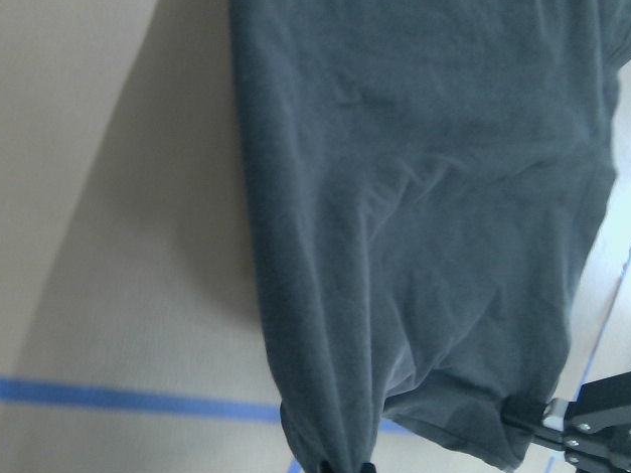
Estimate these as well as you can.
Input: Need the farther of pixel 306,293 and pixel 464,358 from the camera.
a. pixel 306,293
b. pixel 464,358
Output: b
Input: Need the farther of pixel 164,239 and pixel 502,299 from the camera.
a. pixel 164,239
b. pixel 502,299
Output: b
Input: Need the farther of pixel 71,128 and pixel 532,191 from the camera.
a. pixel 71,128
b. pixel 532,191
Output: b
Input: Check: pixel 364,398 nearer than 9 cm to camera?
a. Yes
b. No
Output: b
Input: How far is pixel 502,299 to pixel 306,293?
a. 13 cm
b. 22 cm
Output: b
